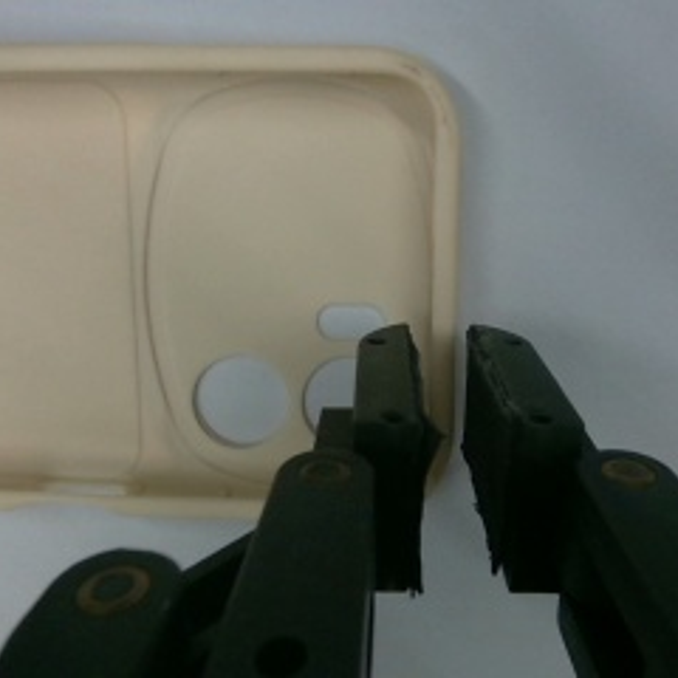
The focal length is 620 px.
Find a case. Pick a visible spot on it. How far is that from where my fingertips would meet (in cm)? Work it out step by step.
Where the fingertips would meet: at (434, 373), depth ≈ 11.2 cm
Case: at (114, 233), depth ≈ 11.4 cm
Ahead = object depth − fingertip depth = 11.4 − 11.2 = 0.2 cm
Right of the fingertips ≈ -5.9 cm
Down from the fingertips ≈ -2.6 cm
Distance = √(ahead² + right² + down²) = √(0.2² + (-5.9)² + (-2.6)²) = 6.5 cm
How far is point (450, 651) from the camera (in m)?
0.128
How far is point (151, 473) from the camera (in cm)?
12.2
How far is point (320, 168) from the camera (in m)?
0.111
